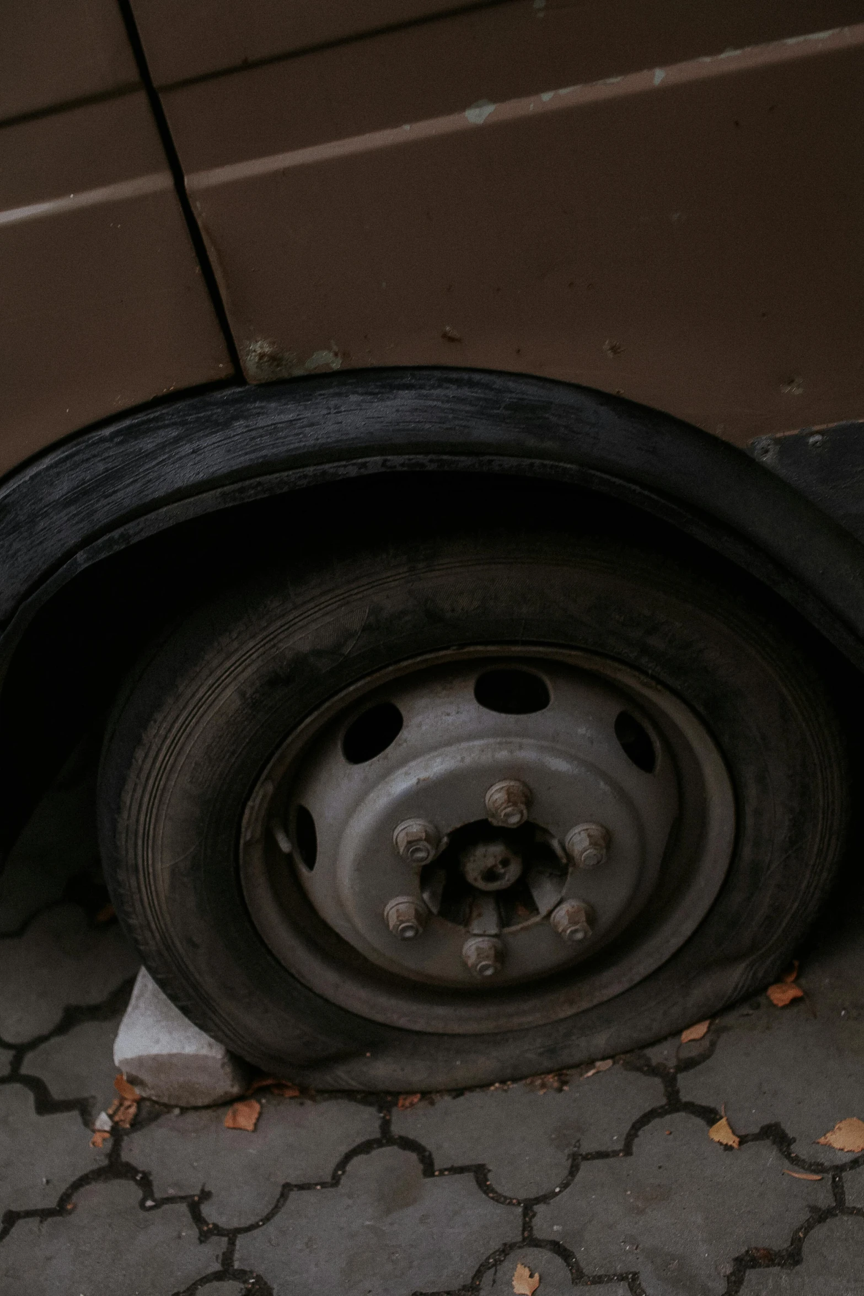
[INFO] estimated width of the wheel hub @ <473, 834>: 0.40 m
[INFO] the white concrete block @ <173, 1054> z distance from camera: 1.28 m
